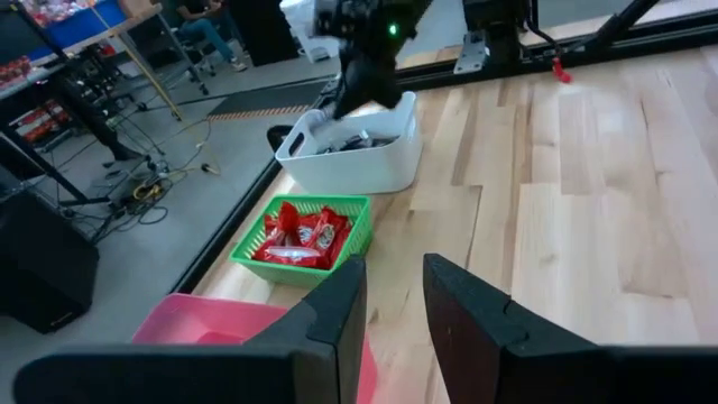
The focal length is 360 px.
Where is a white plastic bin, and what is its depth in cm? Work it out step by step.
Pixel: (375, 170)
Opposite edges: (276, 157), (421, 139)
Span in pixels = √((421 - 276)² + (157 - 139)²) = 146 px
Actual span ≈ 21.1 cm
Depth = focal length · actual span / span in pixels = 360 · 21.1 / 146 = 52.0 cm
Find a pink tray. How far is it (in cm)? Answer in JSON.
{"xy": [191, 319], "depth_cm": 41.1}
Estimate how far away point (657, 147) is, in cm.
40.6
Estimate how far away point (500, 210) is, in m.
0.416
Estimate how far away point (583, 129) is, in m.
0.469
